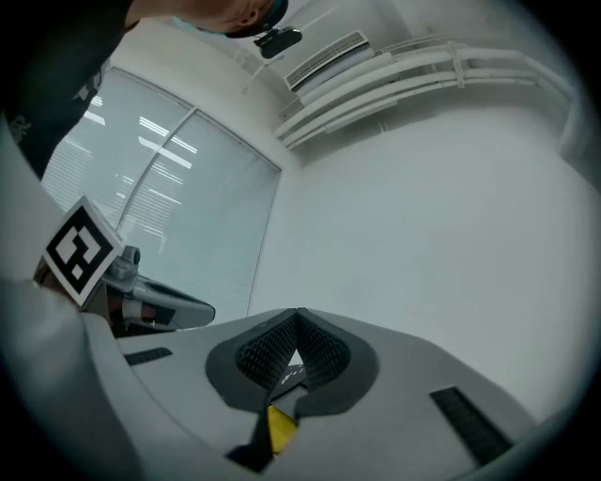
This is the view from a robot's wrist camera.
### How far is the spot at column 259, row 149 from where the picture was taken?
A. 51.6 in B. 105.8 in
A

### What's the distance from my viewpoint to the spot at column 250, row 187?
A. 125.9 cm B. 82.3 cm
A

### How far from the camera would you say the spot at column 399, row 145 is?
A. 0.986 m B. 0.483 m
A

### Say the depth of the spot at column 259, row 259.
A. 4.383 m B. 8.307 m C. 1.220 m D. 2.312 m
C

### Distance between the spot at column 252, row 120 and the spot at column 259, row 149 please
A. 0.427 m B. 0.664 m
A

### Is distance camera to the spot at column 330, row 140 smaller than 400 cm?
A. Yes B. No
A

